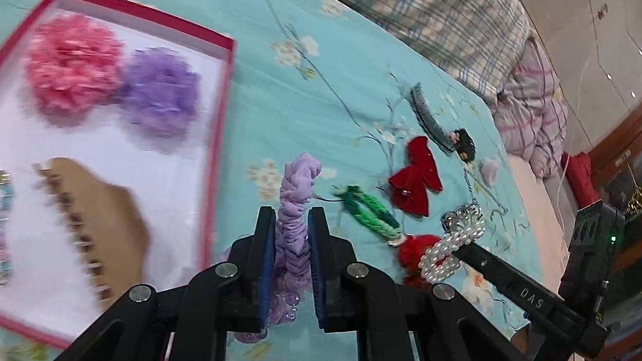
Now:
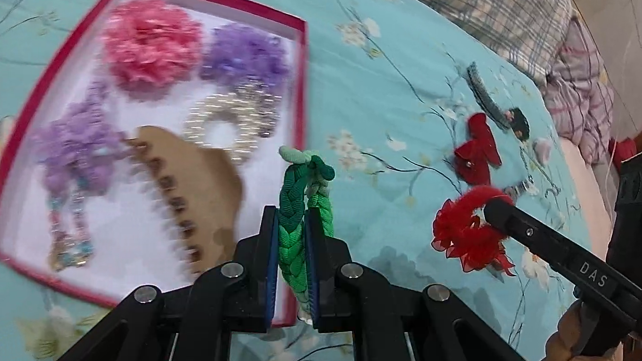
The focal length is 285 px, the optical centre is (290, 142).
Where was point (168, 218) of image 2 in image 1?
[79, 253]
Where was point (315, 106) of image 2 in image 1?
[237, 134]
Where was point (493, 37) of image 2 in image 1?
[443, 55]
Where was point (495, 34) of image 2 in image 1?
[446, 52]
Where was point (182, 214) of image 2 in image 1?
[91, 251]
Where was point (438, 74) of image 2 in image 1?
[378, 96]
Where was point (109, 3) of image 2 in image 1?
[41, 15]
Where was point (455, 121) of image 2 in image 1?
[394, 145]
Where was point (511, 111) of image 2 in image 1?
[456, 133]
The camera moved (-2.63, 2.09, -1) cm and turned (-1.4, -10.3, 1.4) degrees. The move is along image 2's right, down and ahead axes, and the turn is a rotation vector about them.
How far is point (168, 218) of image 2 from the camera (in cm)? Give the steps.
Same point in image 1: (79, 253)
Lens distortion: too large to triangulate
Depth ≈ 17.4 cm
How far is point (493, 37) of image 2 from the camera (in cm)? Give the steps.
Same point in image 1: (443, 55)
Lens distortion: too large to triangulate
Depth ≈ 54.0 cm
